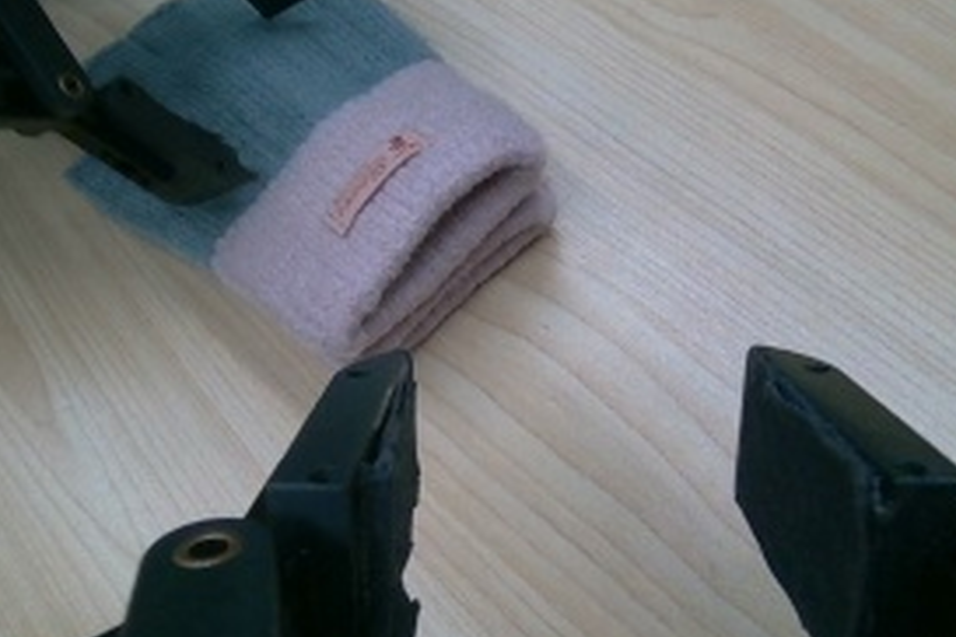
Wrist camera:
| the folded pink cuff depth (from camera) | 18.0 cm |
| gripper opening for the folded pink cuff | 7.7 cm |
